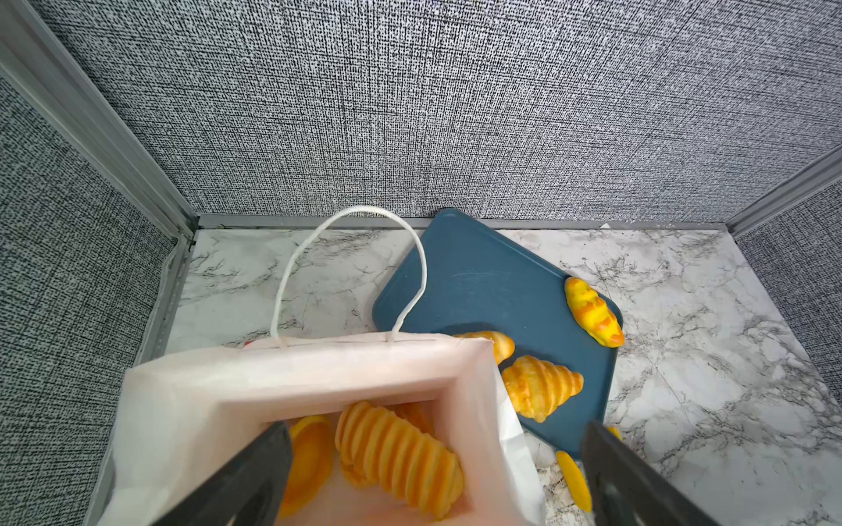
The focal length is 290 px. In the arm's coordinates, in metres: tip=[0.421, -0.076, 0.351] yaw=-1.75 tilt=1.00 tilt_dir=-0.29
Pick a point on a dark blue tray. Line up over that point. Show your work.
Dark blue tray: pixel (492, 287)
Where the gripper would land: (387, 442)
Error right in the picture ~ 0.170 m
Error up in the picture ~ 0.218 m
Picture right, in the arm's axes = (cos(yaw), sin(yaw)) = (cos(-1.75), sin(-1.75)) = (-0.178, -0.984)
Picture up, in the arm's axes = (-sin(yaw), cos(yaw)) = (0.984, -0.178)
Move = error right * picture right + error up * picture up = 0.170 * (-0.178, -0.984) + 0.218 * (0.984, -0.178) = (0.184, -0.206) m
New position = tip + move = (0.421, -0.076) + (0.184, -0.206) = (0.605, -0.282) m
Length of the move = sqrt(0.184**2 + (-0.206)**2) = 0.276 m
Lined up already (within 0.02 m)? 0.276 >= 0.02, so no
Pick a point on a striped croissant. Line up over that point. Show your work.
Striped croissant: pixel (542, 384)
Where the gripper would land: (387, 442)
Error right in the picture ~ 0.201 m
Error up in the picture ~ 0.063 m
Picture right, in the arm's axes = (cos(yaw), sin(yaw)) = (cos(-1.75), sin(-1.75)) = (-0.178, -0.984)
Picture up, in the arm's axes = (-sin(yaw), cos(yaw)) = (0.984, -0.178)
Move = error right * picture right + error up * picture up = 0.201 * (-0.178, -0.984) + 0.063 * (0.984, -0.178) = (0.026, -0.209) m
New position = tip + move = (0.421, -0.076) + (0.026, -0.209) = (0.447, -0.285) m
Length of the move = sqrt(0.026**2 + (-0.209)**2) = 0.211 m
Lined up already (within 0.02 m)? 0.211 >= 0.02, so no
